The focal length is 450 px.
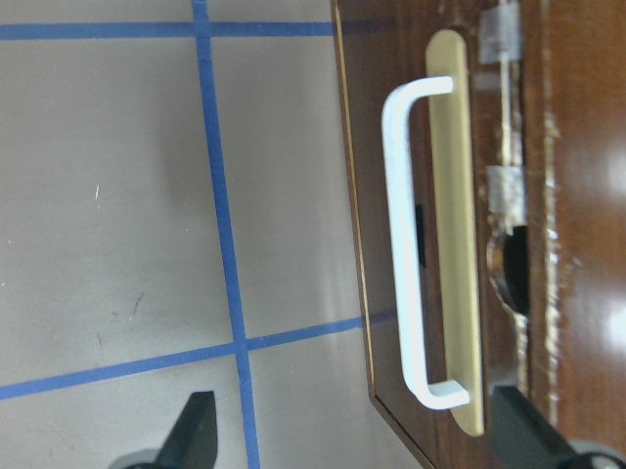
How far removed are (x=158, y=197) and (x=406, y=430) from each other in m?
0.250

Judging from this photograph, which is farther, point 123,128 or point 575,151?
point 123,128

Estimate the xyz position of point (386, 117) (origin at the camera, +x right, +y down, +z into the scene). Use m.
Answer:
(0.033, -0.054, 0.208)

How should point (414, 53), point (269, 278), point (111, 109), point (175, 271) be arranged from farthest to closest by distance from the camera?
1. point (269, 278)
2. point (175, 271)
3. point (111, 109)
4. point (414, 53)

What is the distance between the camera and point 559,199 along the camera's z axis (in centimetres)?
16.9

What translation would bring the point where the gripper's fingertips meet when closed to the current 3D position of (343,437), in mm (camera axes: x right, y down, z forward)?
(13, 125, 251)

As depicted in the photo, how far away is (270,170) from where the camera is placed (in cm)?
34.9

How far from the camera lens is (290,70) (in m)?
0.341

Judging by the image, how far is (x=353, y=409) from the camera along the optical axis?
40.9cm

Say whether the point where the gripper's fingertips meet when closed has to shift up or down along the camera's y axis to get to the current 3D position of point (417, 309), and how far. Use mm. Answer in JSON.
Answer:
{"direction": "up", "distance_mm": 21}

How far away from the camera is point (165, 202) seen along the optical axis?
330 millimetres

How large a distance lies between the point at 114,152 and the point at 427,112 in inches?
8.46

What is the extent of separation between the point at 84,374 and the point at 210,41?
10.20 inches

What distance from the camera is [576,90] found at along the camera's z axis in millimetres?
164

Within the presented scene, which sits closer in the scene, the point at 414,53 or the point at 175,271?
the point at 414,53

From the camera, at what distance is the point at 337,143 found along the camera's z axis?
36.2 centimetres

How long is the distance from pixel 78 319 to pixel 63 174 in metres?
0.104

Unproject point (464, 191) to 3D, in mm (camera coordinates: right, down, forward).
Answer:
(68, -20, 207)

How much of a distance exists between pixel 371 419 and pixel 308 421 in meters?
0.061

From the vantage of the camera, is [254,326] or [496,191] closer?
[496,191]

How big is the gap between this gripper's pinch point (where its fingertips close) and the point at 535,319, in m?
0.085

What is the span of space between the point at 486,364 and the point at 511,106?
12.1 centimetres

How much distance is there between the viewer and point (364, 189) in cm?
34.0

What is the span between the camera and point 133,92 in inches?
12.27

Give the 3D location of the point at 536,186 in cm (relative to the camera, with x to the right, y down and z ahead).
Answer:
(8.4, -1.9, 17.2)

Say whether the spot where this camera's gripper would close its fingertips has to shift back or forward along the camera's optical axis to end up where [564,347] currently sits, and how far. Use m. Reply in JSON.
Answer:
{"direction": "forward", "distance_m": 0.022}

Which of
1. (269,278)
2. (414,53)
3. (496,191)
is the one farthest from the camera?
(269,278)
